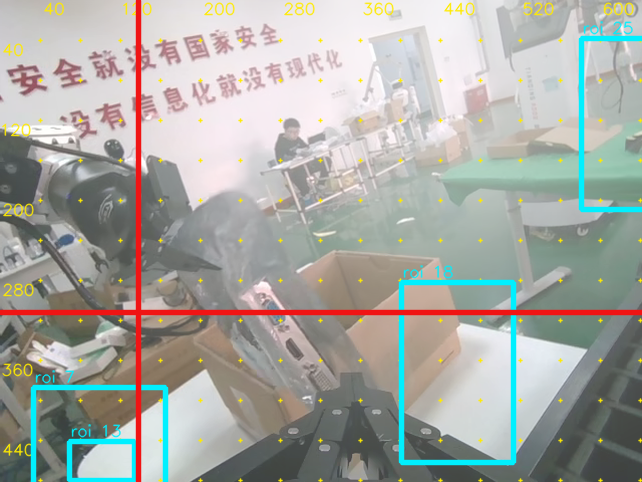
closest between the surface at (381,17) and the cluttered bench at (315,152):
the cluttered bench at (315,152)
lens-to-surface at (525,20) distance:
2.26 m
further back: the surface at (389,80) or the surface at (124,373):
the surface at (389,80)
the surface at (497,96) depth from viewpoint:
7.39 m
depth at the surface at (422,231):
3.14 m
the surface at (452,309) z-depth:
0.59 m
